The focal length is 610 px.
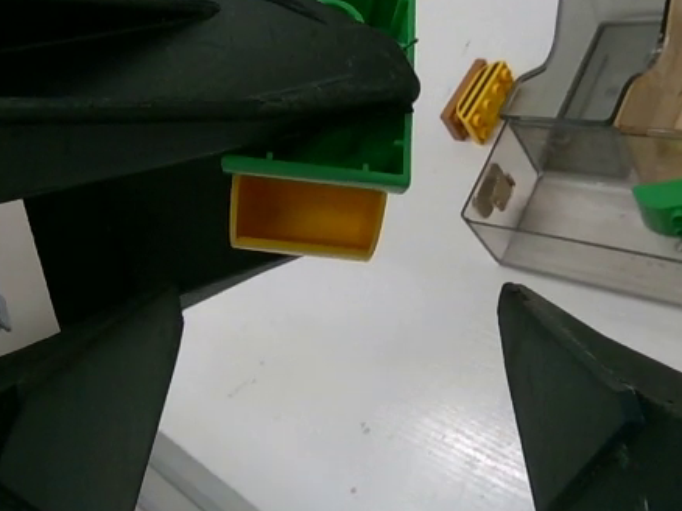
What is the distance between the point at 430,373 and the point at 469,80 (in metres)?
0.24

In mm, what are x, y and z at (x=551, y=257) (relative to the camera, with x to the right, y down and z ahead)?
(131, 1, 375)

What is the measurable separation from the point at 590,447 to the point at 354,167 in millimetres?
57

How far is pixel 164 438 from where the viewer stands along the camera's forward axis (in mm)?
525

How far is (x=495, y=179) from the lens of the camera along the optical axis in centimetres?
40.3

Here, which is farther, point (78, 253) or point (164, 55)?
point (78, 253)

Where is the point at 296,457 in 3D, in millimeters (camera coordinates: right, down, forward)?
(-31, 142, 442)

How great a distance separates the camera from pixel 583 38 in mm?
472

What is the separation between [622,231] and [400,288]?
6.35 inches

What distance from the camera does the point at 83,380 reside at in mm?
101

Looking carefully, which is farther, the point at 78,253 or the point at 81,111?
the point at 78,253

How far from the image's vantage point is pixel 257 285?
55.4 cm

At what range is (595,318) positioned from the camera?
0.37 m

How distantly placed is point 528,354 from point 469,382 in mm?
285

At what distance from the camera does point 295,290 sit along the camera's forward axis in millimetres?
525

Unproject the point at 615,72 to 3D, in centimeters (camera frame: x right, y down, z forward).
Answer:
(21.1, -14.0, 45.3)

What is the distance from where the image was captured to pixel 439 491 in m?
0.37

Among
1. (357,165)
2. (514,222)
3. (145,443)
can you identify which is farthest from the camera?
(514,222)

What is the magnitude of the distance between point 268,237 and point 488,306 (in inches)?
12.59

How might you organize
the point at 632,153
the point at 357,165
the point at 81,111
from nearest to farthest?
the point at 81,111
the point at 357,165
the point at 632,153

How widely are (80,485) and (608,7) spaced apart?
20.01 inches

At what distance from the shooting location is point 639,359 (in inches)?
3.83
